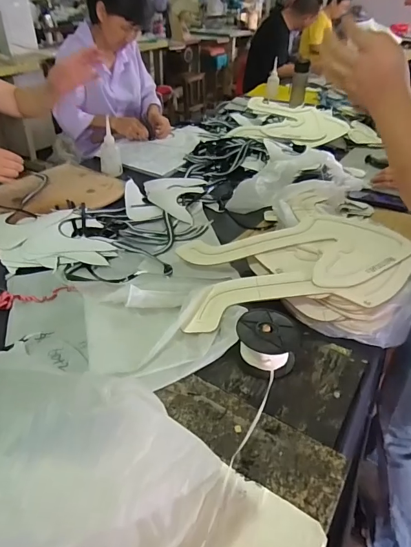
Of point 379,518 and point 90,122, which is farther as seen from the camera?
point 90,122

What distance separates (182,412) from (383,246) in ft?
1.683

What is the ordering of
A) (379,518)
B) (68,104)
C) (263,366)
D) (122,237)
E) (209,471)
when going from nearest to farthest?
1. (209,471)
2. (263,366)
3. (122,237)
4. (379,518)
5. (68,104)

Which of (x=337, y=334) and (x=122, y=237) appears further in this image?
(x=122, y=237)

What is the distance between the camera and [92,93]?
1.359 metres

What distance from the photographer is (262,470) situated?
46.5 centimetres

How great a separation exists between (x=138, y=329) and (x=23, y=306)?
23.1cm

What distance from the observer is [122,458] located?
13.54 inches

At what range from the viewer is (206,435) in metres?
0.501

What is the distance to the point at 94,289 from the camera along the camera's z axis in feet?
2.346

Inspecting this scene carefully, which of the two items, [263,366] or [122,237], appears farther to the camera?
[122,237]

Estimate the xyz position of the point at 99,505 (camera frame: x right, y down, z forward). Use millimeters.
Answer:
(-88, 193, 317)

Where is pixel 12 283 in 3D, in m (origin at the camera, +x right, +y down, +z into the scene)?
(-0.380, 0.020, 0.753)

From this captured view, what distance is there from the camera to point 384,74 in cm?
51.0

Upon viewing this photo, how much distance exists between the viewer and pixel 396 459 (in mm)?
885

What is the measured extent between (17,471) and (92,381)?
98mm

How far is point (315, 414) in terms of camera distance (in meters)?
0.533

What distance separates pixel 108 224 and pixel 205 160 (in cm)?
49.7

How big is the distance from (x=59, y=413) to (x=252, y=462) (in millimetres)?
248

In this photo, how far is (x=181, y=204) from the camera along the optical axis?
3.466 feet

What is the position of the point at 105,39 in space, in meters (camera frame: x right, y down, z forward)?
(-0.342, -0.799, 1.298)

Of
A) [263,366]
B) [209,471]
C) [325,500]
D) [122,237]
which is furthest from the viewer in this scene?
[122,237]

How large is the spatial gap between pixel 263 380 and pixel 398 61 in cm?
48.1
